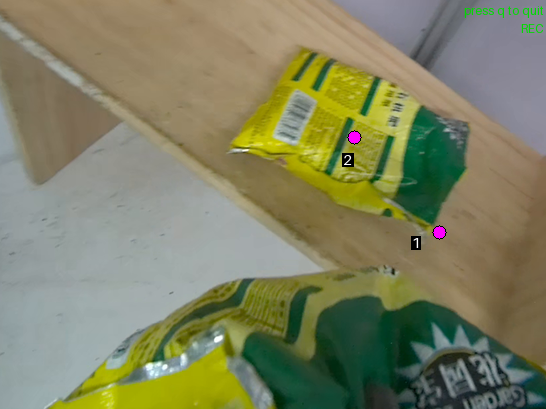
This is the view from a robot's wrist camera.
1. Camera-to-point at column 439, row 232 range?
29.2 cm
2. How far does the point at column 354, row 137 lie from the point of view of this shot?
26.7 cm
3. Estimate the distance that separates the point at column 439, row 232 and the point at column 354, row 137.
8.9 cm
